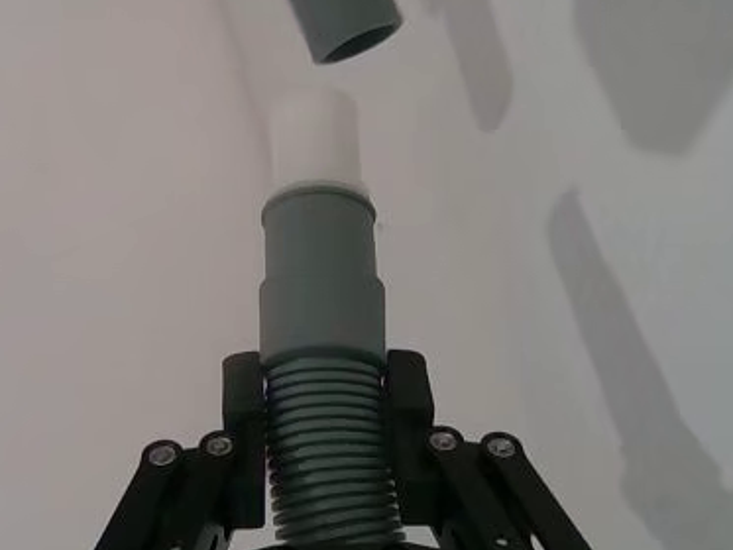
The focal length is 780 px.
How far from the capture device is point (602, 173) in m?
0.175

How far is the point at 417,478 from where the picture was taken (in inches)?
5.41

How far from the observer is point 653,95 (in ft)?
0.525

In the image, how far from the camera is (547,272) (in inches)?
7.75

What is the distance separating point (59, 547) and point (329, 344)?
0.338 meters

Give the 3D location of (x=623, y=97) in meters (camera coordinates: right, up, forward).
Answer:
(0.053, 0.037, 0.167)

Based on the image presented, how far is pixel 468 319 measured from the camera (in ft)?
0.753

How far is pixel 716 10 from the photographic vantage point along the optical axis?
5.71 inches

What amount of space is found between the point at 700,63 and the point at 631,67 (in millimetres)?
17

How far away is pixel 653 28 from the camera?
0.158 m

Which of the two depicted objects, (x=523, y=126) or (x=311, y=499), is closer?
(x=311, y=499)

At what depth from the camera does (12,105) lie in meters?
0.416

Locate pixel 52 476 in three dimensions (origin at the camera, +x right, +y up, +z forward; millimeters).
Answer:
(-174, -112, 411)

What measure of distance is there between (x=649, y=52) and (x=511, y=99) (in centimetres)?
4.5

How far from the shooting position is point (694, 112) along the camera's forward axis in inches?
5.98

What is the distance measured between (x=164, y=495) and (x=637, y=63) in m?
0.125

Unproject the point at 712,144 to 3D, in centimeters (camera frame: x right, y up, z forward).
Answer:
(6.4, 2.4, 14.9)

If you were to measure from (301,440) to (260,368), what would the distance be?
1.7cm

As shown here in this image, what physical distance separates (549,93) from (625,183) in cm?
3.1
